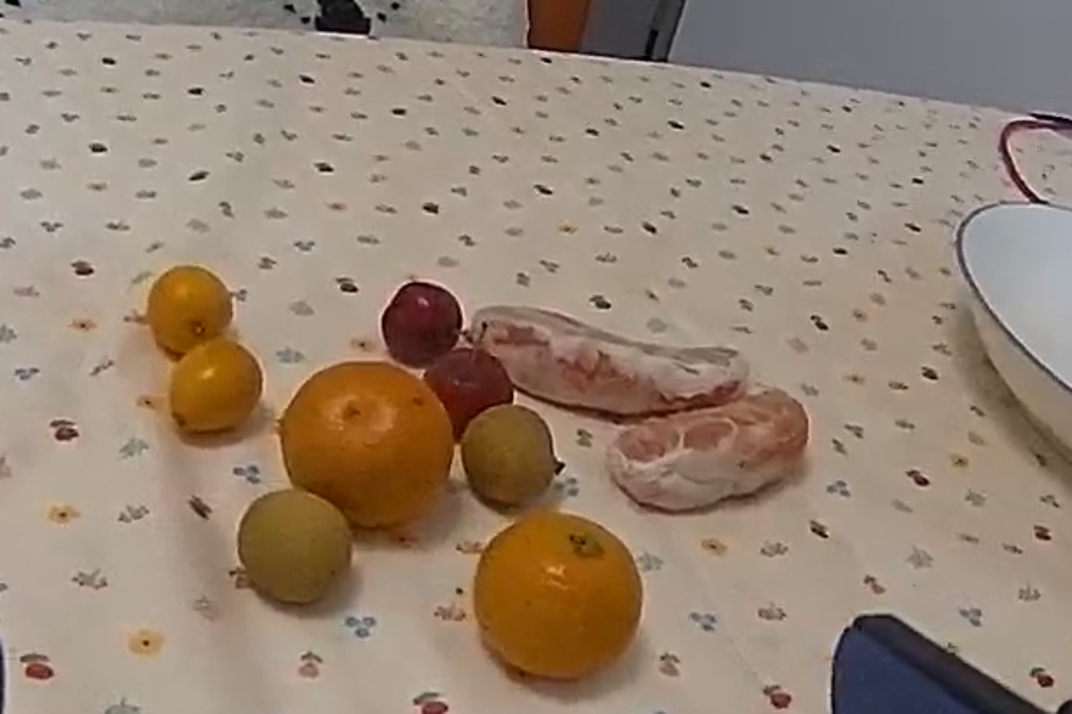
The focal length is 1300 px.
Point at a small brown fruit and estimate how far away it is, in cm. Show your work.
Pixel: (295, 545)
Edge pixels: (245, 511), (337, 584)
Size in pixels = sqrt((337 - 245)^2 + (584 - 511)^2) = 117 px
Physical size: about 2.7 cm
Distance = focal length * physical size / size in pixels = 1300 * 2.7 / 117 = 30.0 cm
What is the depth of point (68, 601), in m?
0.282
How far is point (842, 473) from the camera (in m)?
0.388
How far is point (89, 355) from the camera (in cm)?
36.7
